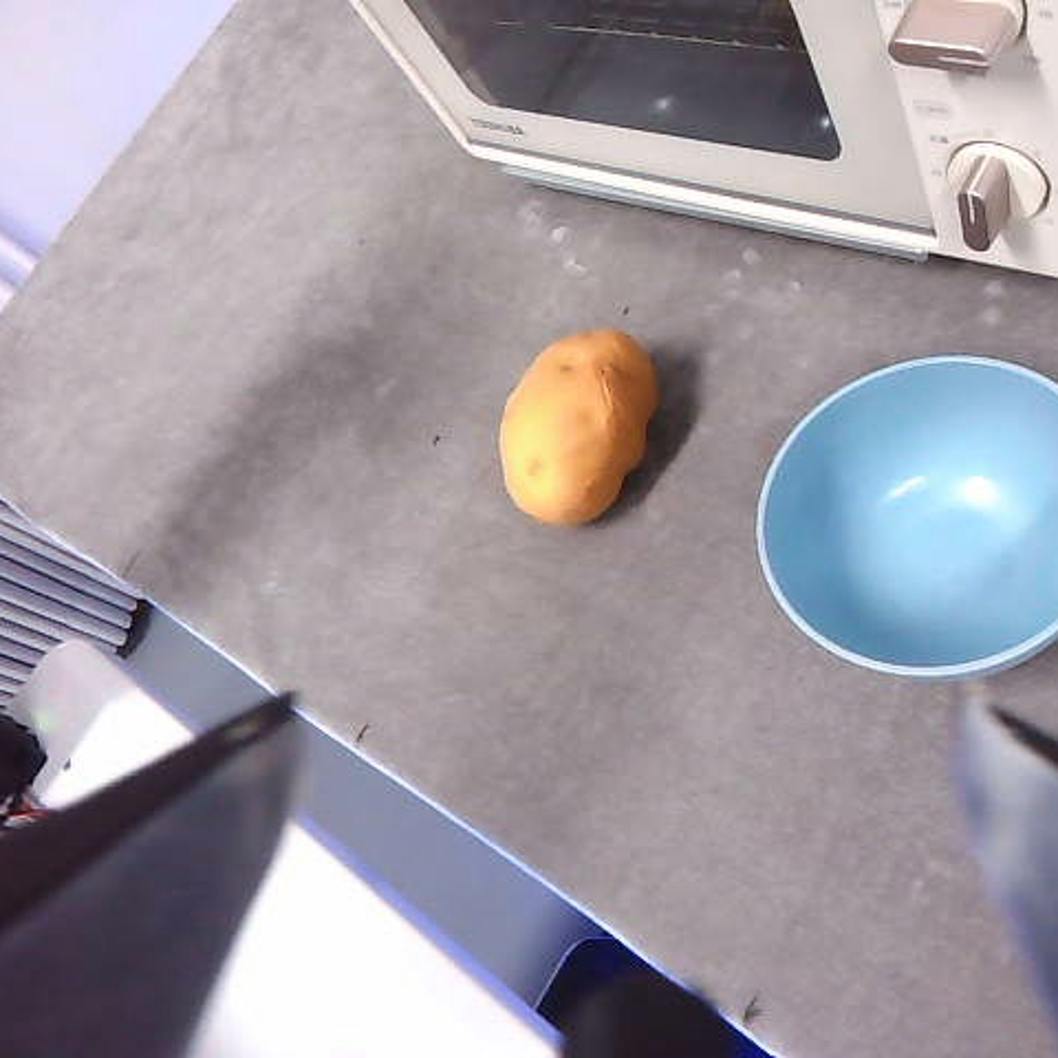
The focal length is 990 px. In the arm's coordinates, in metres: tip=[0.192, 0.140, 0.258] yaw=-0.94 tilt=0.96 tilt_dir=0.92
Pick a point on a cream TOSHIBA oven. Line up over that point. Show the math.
Cream TOSHIBA oven: pixel (856, 100)
Spot straight below the gripper: (904, 962)
Gap right in the image ≈ 0.037 m (as if seen from straight overhead; perspective puts the point's pixel left of the landing spot)
Gap up in the image ≈ 0.275 m
Image right, in the arm's axes = (cos(yaw), sin(yaw)) = (cos(-0.94), sin(-0.94)) = (0.590, -0.808)
Image up, in the arm's axes = (-sin(yaw), cos(yaw)) = (0.808, 0.590)
Move = gap right × image right + gap up × image up = 0.037 × (0.590, -0.808) + 0.275 × (0.808, 0.590) = (0.244, 0.132) m
Goal = tip + move = (0.192, 0.140) + (0.244, 0.132) = (0.436, 0.272) m
Distance to move = √(0.244² + 0.132²) = 0.277 m
Lined up already (within 0.02 m)? 0.277 ≥ 0.02, so no
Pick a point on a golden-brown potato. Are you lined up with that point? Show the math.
Golden-brown potato: pixel (580, 426)
Spot straight below the gripper: (904, 962)
Gap right in the image ≈ -0.102 m
Gap up in the image ≈ 0.212 m
Image right, in the arm's axes = (cos(yaw), sin(yaw)) = (cos(-0.94), sin(-0.94)) = (0.590, -0.808)
Image up, in the arm's axes = (-sin(yaw), cos(yaw)) = (0.808, 0.590)
Move = gap right × image right + gap up × image up = -0.102 × (0.590, -0.808) + 0.212 × (0.808, 0.590) = (0.111, 0.207) m
Goal = tip + move = (0.192, 0.140) + (0.111, 0.207) = (0.303, 0.347) m
Distance to move = √(0.111² + 0.207²) = 0.235 m
Lined up (within 0.02 m)? 0.235 ≥ 0.02, so no
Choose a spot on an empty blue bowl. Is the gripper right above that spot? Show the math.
Empty blue bowl: pixel (942, 514)
Spot straight below the gripper: (904, 962)
Gap right in the image ≈ 0.038 m
Gap up in the image ≈ 0.160 m
Image right, in the arm's axes = (cos(yaw), sin(yaw)) = (cos(-0.94), sin(-0.94)) = (0.590, -0.808)
Image up, in the arm's axes = (-sin(yaw), cos(yaw)) = (0.808, 0.590)
Move = gap right × image right + gap up × image up = 0.038 × (0.590, -0.808) + 0.160 × (0.808, 0.590) = (0.152, 0.064) m
Goal = tip + move = (0.192, 0.140) + (0.152, 0.064) = (0.344, 0.204) m
Distance to move = √(0.152² + 0.064²) = 0.165 m
Lined up (within 0.02 m)? 0.165 ≥ 0.02, so no
